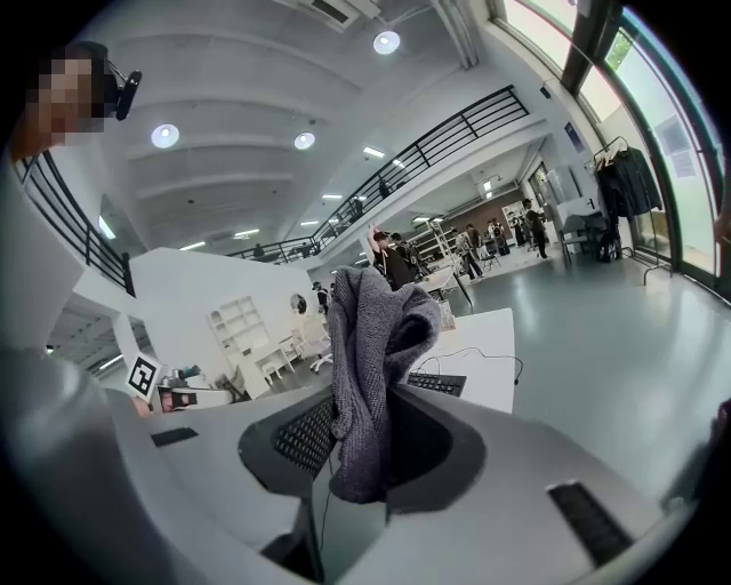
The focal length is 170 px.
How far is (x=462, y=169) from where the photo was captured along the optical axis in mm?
2794

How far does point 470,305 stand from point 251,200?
6.97 meters

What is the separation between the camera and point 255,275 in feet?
11.79

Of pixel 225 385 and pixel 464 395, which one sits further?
pixel 225 385

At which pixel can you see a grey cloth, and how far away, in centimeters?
(371,371), 8.9 centimeters

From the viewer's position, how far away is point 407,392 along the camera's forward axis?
0.284ft

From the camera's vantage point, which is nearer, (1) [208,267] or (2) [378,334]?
(2) [378,334]

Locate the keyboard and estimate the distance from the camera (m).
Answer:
(444, 386), 0.435 m

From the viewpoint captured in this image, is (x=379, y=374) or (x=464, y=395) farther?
(x=464, y=395)

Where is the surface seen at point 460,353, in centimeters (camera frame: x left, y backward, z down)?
(-34.3, -56.8, 20.1)

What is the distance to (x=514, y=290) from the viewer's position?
2.37 metres

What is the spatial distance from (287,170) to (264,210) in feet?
6.00

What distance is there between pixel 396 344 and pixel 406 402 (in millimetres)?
33

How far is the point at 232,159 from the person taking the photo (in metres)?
3.17

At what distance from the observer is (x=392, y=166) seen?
12.761 feet

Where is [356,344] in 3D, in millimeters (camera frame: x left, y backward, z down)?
(5, -96, 26)

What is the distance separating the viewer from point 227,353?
2.70 metres

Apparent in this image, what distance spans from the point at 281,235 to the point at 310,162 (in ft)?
10.31

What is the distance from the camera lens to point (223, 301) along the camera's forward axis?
113.83 inches
